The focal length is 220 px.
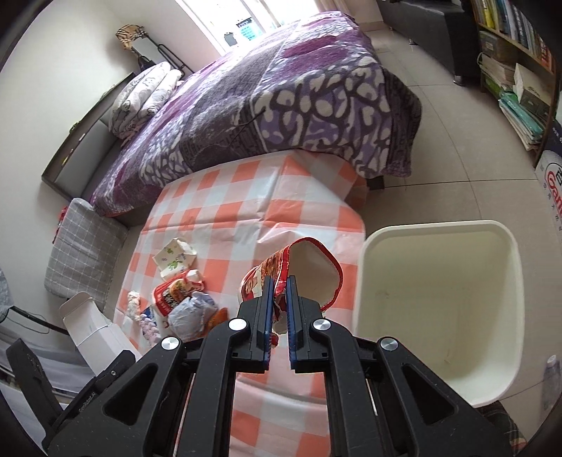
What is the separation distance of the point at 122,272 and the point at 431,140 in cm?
171.6

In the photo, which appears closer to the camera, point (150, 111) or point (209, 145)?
point (209, 145)

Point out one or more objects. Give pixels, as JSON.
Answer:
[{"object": "white bin", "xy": [439, 306]}, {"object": "red noodle cup", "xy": [309, 270]}]

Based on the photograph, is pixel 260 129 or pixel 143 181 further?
pixel 143 181

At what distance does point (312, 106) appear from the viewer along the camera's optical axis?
1.184 ft

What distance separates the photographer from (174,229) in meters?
0.45

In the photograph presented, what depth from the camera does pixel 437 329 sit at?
278 mm

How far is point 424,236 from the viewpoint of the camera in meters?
0.23

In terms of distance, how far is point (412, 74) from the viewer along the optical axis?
73.9 cm

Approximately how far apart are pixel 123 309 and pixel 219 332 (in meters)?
0.57

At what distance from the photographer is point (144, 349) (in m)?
0.34

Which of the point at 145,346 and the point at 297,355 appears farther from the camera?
the point at 145,346

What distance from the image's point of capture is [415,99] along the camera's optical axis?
1.025ft

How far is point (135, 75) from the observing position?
1.48 metres

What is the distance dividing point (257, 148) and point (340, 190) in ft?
0.67

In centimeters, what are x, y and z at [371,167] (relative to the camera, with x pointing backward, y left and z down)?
(-37.5, -17.2, -11.9)

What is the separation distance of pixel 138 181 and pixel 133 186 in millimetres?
71

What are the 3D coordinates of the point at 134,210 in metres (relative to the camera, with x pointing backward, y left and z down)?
(-1.035, 0.843, -0.111)
